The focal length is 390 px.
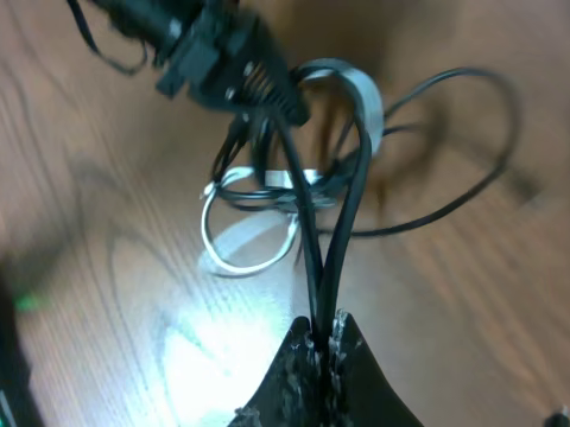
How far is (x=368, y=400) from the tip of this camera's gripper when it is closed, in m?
0.039

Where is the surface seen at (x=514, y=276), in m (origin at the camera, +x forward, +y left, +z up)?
(0.286, -0.178, -0.049)

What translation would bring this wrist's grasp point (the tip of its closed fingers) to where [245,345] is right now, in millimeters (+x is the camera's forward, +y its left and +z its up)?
(252, 42, -83)

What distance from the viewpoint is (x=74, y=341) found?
16.00 inches

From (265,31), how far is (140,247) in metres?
0.251

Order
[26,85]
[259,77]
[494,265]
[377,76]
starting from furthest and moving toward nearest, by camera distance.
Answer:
1. [26,85]
2. [377,76]
3. [494,265]
4. [259,77]

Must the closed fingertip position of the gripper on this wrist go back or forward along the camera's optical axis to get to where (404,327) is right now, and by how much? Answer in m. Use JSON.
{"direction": "forward", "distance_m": 0.211}

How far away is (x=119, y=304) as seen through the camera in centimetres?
39.7

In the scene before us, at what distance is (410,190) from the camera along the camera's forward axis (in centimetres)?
32.5

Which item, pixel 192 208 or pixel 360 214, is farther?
pixel 192 208

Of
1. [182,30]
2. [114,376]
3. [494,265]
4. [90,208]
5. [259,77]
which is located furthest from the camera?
[90,208]

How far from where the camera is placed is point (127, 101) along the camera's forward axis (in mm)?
444

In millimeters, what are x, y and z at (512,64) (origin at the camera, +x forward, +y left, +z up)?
(315, -196, 128)

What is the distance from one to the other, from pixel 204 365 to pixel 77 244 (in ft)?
0.644

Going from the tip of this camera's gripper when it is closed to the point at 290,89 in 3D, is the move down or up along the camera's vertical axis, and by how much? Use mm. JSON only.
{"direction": "up", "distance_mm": 124}

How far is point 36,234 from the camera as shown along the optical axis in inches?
17.72

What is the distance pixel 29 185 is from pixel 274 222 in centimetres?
31.1

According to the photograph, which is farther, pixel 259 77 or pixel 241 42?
pixel 259 77

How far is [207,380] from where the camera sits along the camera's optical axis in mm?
352

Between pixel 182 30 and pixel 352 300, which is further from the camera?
pixel 352 300

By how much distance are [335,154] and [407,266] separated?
0.119 metres

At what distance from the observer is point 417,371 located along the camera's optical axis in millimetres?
296

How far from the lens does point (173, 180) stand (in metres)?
0.404

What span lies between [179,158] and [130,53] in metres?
0.155

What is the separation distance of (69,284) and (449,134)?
40.8 cm

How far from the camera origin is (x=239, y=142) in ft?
1.244

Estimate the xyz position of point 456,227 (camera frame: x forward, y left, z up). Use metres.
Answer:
(0.307, -0.141, -0.011)
